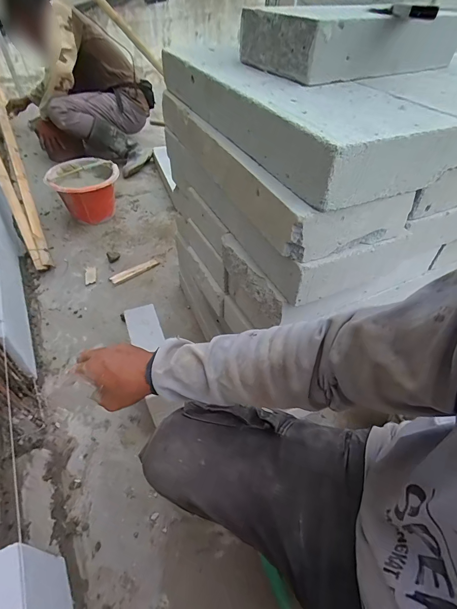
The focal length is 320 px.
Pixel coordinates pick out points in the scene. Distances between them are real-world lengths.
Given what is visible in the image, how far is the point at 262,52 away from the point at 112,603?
1.009 metres

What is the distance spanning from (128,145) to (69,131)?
0.306 m

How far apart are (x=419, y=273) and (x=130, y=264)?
3.326 feet

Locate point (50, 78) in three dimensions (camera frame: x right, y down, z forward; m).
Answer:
(-0.880, -1.113, 1.590)

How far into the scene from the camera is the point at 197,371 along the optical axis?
0.367 metres

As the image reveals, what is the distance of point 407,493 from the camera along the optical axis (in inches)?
10.85

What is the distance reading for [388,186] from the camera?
38.7 centimetres

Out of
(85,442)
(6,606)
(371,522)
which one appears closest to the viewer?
(371,522)

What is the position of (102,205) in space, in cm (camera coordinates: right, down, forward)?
(-56.6, -44.7, 145.2)

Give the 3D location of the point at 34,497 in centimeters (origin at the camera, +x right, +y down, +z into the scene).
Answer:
(-40.9, 40.6, 68.0)

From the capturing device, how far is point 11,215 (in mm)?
1204

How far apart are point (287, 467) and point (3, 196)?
133.1 centimetres

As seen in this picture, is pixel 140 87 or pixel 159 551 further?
pixel 140 87

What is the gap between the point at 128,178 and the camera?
1.825 metres

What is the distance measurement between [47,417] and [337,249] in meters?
0.801

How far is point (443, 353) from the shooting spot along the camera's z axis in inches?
8.17

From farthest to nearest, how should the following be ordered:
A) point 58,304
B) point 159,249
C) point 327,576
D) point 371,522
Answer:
point 159,249, point 58,304, point 327,576, point 371,522

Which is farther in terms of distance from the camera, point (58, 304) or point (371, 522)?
point (58, 304)

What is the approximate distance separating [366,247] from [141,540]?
0.693 meters

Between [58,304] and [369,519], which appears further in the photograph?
[58,304]

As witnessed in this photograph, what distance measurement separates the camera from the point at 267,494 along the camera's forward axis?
41.4 cm

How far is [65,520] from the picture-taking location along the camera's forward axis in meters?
0.664

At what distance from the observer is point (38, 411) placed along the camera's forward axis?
2.672 ft
